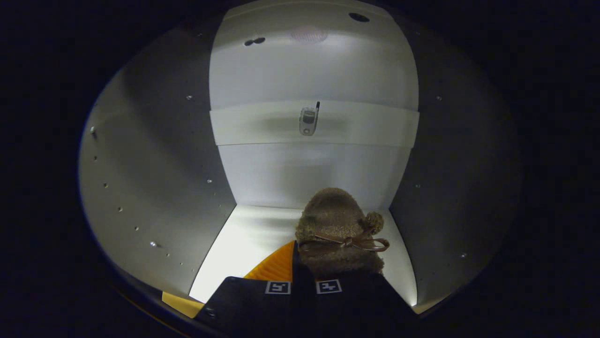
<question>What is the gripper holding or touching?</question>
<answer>It seems to be holding a fuzzy brown item with a bow, which looks like a slipper.</answer>
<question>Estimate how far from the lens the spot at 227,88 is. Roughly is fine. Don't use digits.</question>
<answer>One hundred eighty-three millimetres.</answer>
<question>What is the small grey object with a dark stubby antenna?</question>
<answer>a mobile phone</answer>
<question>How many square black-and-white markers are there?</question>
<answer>two</answer>
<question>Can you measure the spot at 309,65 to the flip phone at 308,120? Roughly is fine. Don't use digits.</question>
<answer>Ninety-seven millimetres.</answer>
